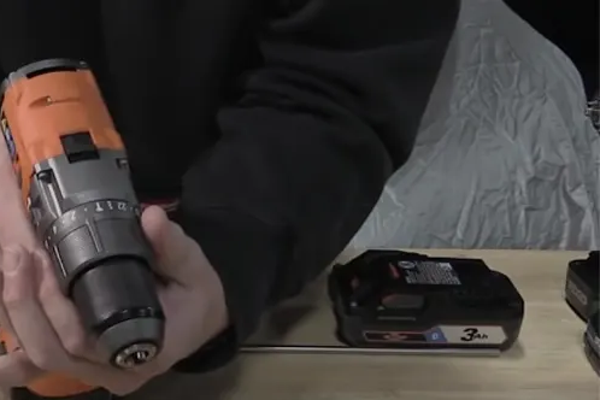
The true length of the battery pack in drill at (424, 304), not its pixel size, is 12 centimeters.
